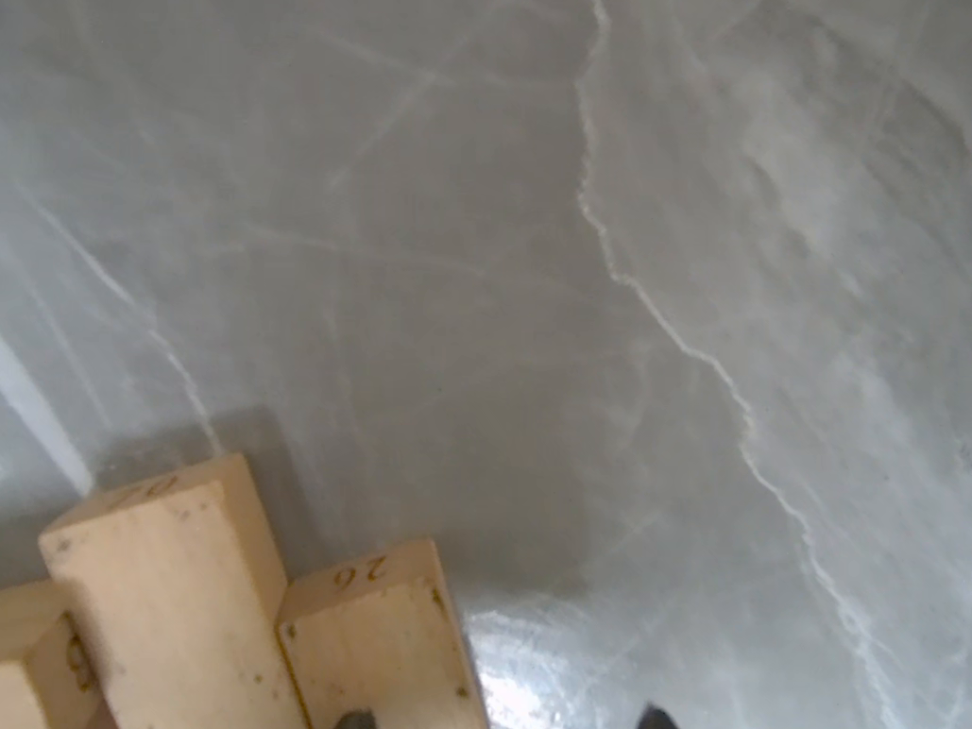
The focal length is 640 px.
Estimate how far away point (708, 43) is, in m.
0.101
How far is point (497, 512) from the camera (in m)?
0.110
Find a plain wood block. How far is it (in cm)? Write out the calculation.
Position in the image: (162, 557)
Opposite edges: (115, 719), (279, 649)
Apparent size = √((279 − 115)² + (719 − 649)²) = 178 px
Physical size ≈ 2.5 cm
Depth = focal length × physical size / apparent size = 640 × 2.5 / 178 = 9.0 cm
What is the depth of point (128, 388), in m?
0.096
